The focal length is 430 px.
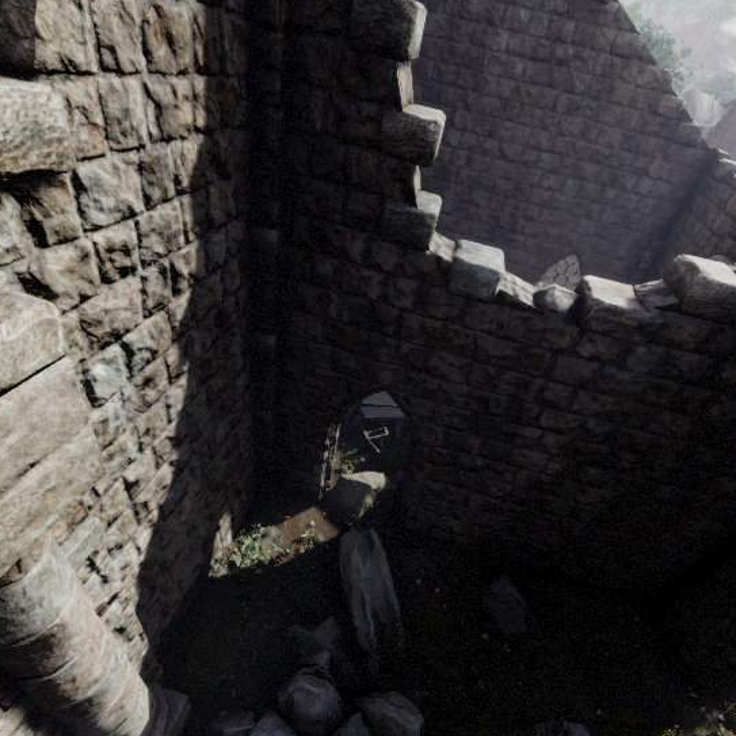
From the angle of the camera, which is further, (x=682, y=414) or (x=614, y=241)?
(x=614, y=241)

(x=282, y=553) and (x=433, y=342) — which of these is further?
(x=282, y=553)

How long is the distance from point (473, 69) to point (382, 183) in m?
9.33

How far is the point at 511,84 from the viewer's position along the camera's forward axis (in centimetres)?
1219

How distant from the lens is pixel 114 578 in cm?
415

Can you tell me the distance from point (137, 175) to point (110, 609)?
402 centimetres

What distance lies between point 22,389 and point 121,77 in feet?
8.01

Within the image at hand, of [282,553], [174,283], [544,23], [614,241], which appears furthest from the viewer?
[614,241]

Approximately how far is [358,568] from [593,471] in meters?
4.43

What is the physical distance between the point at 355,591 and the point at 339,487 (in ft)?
8.55

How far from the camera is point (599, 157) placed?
41.2ft

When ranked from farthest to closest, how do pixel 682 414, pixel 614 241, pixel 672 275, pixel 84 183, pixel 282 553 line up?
pixel 614 241
pixel 282 553
pixel 682 414
pixel 672 275
pixel 84 183

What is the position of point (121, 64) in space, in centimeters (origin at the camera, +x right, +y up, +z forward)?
(-171, 210, 321)

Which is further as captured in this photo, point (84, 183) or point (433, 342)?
point (433, 342)

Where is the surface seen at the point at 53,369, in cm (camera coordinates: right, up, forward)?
(-156, -2, 221)

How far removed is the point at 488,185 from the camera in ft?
44.7

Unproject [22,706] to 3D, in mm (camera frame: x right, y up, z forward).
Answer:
(-2705, -2665, 3327)

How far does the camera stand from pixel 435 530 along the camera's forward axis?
901 cm

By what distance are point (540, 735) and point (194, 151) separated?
976 centimetres

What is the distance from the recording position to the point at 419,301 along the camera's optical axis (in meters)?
6.17

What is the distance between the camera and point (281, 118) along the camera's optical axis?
17.2ft

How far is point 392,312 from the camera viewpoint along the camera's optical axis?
637cm

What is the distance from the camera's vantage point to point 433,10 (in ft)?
38.8
